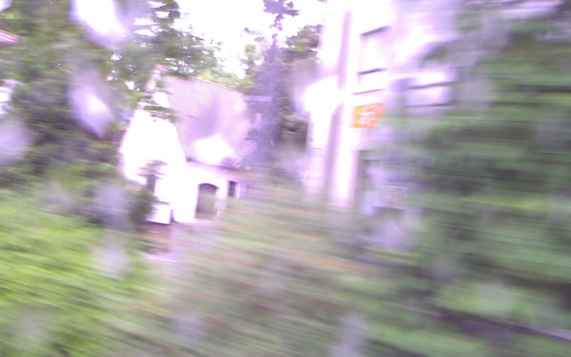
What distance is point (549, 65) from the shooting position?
1903mm

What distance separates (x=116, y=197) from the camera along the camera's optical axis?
5945 millimetres

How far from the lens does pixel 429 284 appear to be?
2203mm

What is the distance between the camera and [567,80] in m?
1.83

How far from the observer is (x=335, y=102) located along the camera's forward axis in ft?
43.7

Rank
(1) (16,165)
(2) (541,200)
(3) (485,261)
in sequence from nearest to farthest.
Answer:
(2) (541,200) → (3) (485,261) → (1) (16,165)

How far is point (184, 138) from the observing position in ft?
115

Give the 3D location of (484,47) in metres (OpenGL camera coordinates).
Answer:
(0.75, 0.47, -2.14)

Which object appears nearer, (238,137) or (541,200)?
(541,200)

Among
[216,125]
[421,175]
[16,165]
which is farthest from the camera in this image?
[216,125]

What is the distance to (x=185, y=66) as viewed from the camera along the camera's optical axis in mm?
7438

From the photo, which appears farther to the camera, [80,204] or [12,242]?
[80,204]

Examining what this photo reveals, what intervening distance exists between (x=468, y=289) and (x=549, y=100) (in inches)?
29.5

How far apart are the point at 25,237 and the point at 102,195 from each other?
6.99ft

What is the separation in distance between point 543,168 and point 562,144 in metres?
0.11

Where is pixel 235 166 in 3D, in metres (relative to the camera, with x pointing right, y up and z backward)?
(-3.45, 0.75, -36.70)

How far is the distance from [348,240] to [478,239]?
0.76 m

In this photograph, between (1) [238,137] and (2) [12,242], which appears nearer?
(2) [12,242]

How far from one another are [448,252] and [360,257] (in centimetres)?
87

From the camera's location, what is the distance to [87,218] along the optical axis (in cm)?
570

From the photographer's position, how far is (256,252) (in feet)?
7.26

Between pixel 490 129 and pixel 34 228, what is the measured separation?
3562 mm

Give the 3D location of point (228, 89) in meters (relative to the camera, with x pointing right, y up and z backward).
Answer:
(-5.20, 7.66, -49.31)
